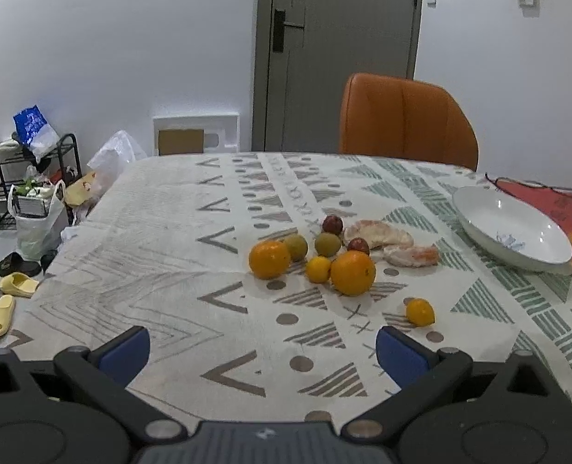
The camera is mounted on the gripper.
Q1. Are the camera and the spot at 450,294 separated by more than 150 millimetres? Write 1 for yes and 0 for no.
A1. 1

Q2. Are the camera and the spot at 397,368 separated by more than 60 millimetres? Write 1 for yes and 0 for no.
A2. 1

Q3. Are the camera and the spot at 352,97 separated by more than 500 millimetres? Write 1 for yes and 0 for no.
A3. 1

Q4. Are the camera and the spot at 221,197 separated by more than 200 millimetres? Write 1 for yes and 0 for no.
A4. 1

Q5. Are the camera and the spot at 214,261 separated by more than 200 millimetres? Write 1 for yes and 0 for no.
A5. 1

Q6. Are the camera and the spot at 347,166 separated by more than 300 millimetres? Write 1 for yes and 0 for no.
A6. 1

